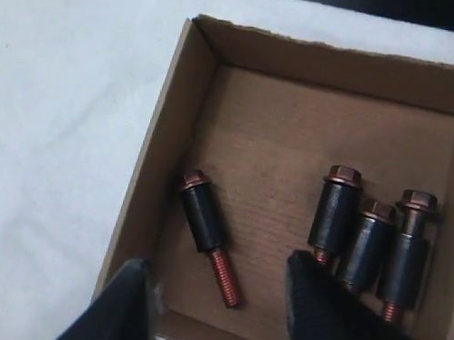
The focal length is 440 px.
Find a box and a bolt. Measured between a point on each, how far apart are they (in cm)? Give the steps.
Box: at (260, 109), depth ~ 26.0 cm
Bolt: at (200, 206), depth ~ 24.1 cm
Difference across the image ~ 6.5 cm
Depth difference = 26.0 - 24.1 = 1.9 cm
Distance = sqrt(difference across the image**2 + depth difference**2) = sqrt(6.5**2 + 1.9**2) = 6.8 cm
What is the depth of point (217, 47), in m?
0.252
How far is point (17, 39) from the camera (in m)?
0.293
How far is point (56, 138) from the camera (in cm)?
27.9
